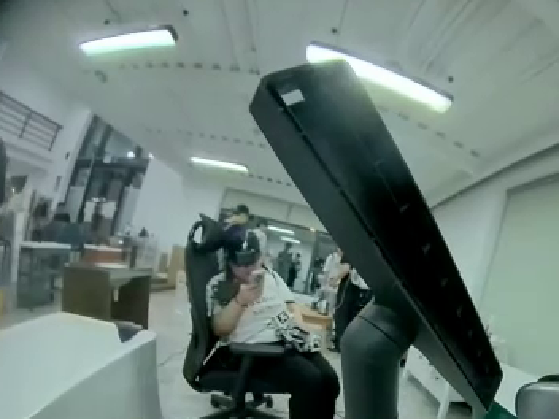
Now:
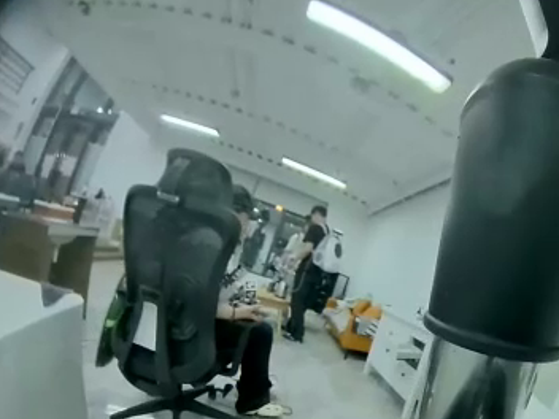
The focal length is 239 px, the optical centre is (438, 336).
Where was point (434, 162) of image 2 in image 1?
[451, 172]
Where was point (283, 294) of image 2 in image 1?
[325, 311]
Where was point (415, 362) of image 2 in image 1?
hidden
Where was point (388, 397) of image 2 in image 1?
[425, 399]
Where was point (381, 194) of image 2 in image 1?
hidden
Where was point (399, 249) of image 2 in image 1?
hidden
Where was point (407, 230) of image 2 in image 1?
hidden
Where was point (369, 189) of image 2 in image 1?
hidden
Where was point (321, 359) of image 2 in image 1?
hidden
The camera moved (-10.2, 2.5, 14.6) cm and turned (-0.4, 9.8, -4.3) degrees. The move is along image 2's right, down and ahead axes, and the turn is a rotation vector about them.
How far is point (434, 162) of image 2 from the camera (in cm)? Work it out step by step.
Same point in image 1: (451, 172)
Lens distortion: too large to triangulate
Depth by eye ≈ 299.9 cm
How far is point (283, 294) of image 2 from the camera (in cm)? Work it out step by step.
Same point in image 1: (325, 311)
Lens distortion: too large to triangulate
Depth by eye ≈ 276.2 cm
